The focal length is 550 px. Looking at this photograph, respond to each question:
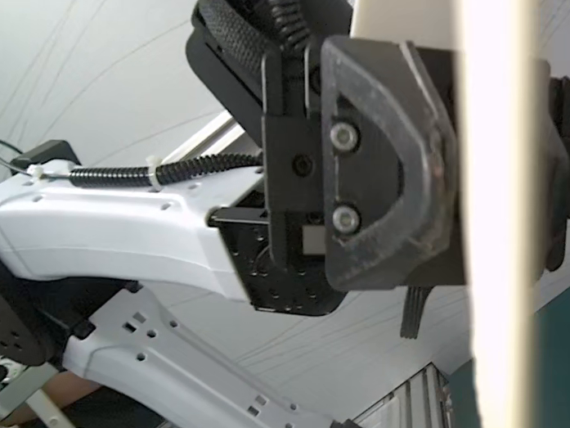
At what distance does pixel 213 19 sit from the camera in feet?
0.819

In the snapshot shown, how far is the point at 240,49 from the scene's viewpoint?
245mm

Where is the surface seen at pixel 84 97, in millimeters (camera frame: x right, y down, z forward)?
(-199, -111, 746)

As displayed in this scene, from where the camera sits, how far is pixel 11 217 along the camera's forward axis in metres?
0.420

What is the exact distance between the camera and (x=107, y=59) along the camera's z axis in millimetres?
728

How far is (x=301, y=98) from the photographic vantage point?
20.7 centimetres

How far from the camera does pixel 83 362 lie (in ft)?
1.472

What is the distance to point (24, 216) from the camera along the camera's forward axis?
415 mm

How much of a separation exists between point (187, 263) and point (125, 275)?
0.062 meters

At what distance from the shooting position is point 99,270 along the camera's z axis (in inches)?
16.17

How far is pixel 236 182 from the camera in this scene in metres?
0.336

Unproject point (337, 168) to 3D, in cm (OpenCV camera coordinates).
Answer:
(1.6, -1.3, 17.2)

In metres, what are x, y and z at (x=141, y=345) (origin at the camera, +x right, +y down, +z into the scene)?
(-0.096, 0.091, 0.450)
